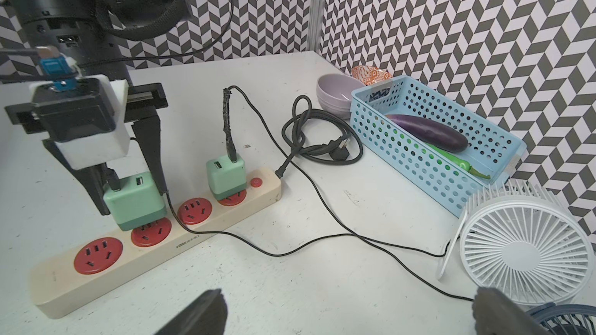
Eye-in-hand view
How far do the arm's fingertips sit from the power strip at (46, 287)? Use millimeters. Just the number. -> 305
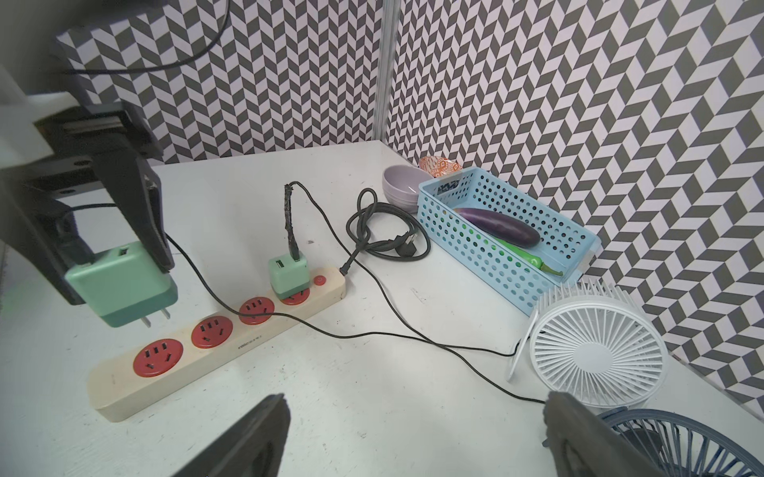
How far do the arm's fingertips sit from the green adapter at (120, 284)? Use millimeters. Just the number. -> 225
